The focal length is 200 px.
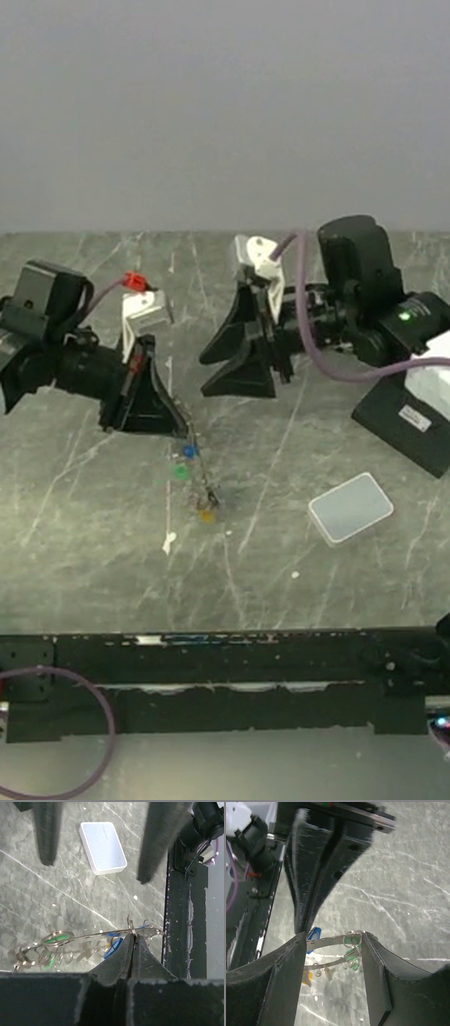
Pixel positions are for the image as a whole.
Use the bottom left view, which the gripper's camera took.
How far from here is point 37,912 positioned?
358 mm

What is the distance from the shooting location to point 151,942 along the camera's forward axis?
0.411 metres

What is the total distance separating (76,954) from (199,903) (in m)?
0.314

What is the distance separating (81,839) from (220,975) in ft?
1.406

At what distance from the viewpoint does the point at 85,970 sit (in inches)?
14.05

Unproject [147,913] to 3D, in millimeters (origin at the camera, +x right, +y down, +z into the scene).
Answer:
(77, 0, 425)

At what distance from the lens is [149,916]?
0.424m

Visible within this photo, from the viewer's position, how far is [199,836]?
0.448 metres

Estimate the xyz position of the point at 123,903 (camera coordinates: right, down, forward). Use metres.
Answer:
(0.025, -0.021, 0.413)

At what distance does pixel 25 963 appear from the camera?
1.089 ft

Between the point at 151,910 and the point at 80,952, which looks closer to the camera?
the point at 80,952

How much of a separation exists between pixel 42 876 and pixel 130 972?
330mm

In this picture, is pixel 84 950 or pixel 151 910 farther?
pixel 151 910

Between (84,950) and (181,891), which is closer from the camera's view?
(84,950)

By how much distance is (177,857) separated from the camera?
1.586 ft

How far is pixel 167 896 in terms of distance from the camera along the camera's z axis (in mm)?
453

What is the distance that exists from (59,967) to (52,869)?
0.173 metres
